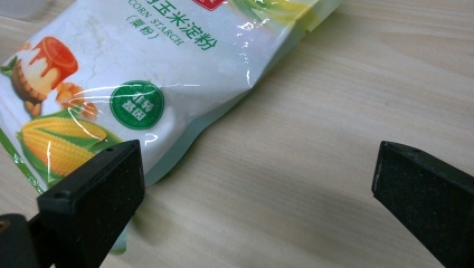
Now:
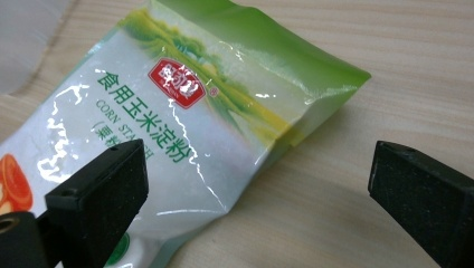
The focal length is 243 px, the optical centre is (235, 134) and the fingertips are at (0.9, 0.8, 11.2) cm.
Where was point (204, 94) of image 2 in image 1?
out of view
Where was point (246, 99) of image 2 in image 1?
out of view
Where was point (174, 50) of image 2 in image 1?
out of view
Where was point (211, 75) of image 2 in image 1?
out of view
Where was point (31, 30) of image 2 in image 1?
out of view
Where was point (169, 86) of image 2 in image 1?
out of view
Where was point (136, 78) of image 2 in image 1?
out of view
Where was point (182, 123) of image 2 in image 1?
[208, 22]
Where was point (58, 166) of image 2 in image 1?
[98, 43]
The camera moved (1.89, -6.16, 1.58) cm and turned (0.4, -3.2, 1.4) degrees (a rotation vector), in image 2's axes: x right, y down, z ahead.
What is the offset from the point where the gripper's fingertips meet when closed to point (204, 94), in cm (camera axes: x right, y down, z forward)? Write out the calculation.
In image 1: out of view, so can't triangulate
Depth ~ 13.0 cm
Right of the camera = (x - centre x) * depth / focal length = (204 - 235) * 13.0 / 243 = -1.7 cm
Down from the camera = (y - centre y) * depth / focal length = (94 - 134) * 13.0 / 243 = -2.1 cm
From the fingertips = (right, down, depth) - fingertips = (-1.7, -2.1, 13.0) - (0.9, 0.8, 11.2) = (-2.6, -2.9, 1.8) cm
Would the fingertips close on that exact spot? no
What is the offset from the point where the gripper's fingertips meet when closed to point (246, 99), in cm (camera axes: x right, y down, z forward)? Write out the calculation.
In image 1: out of view, so can't triangulate
Depth ~ 12.1 cm
Right of the camera = (x - centre x) * depth / focal length = (246 - 235) * 12.1 / 243 = 0.5 cm
Down from the camera = (y - centre y) * depth / focal length = (99 - 134) * 12.1 / 243 = -1.7 cm
From the fingertips = (right, down, depth) - fingertips = (0.5, -1.7, 12.1) - (0.9, 0.8, 11.2) = (-0.4, -2.5, 0.9) cm
Would the fingertips close on that exact spot? no
